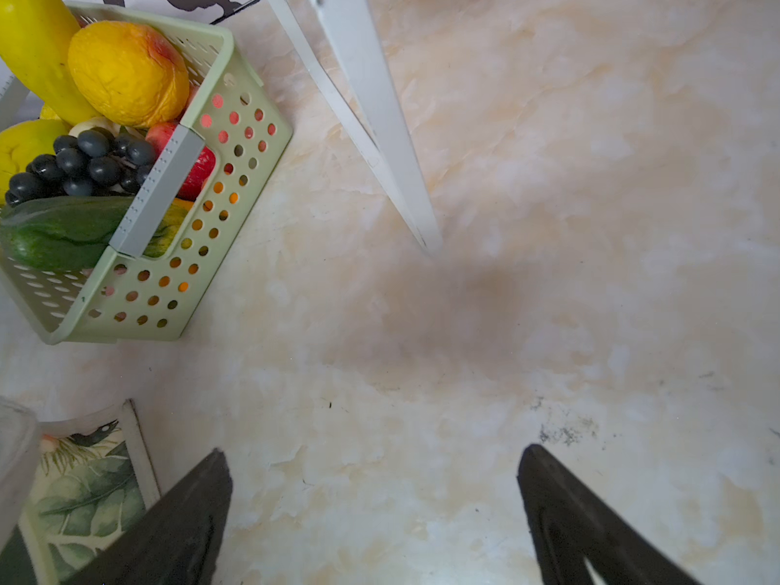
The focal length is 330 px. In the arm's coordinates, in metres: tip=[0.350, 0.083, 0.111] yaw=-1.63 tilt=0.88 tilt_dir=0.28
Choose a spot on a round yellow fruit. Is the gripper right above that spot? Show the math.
Round yellow fruit: pixel (126, 66)
Going straight down, the gripper lands at: (437, 434)
Gap right in the picture ≈ -0.182 m
Gap up in the picture ≈ 0.225 m
Picture right, in the arm's axes = (cos(yaw), sin(yaw)) = (cos(-1.63), sin(-1.63)) = (-0.059, -0.998)
Picture up, in the arm's axes = (-sin(yaw), cos(yaw)) = (0.998, -0.059)
Move = gap right · picture right + gap up · picture up = -0.182 · (-0.059, -0.998) + 0.225 · (0.998, -0.059) = (0.235, 0.168) m
Target = tip + move = (0.350, 0.083) + (0.235, 0.168) = (0.585, 0.251) m
Length of the move = √(0.235² + 0.168²) = 0.289 m
Lined up (within 0.02 m)? 0.289 ≥ 0.02, so no
